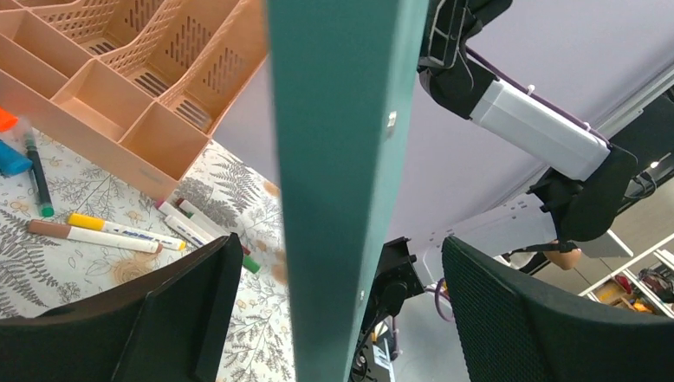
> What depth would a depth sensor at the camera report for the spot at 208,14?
around 66.7 cm
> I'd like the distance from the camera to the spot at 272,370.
around 42.6 cm
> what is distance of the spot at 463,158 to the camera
around 83.0 cm
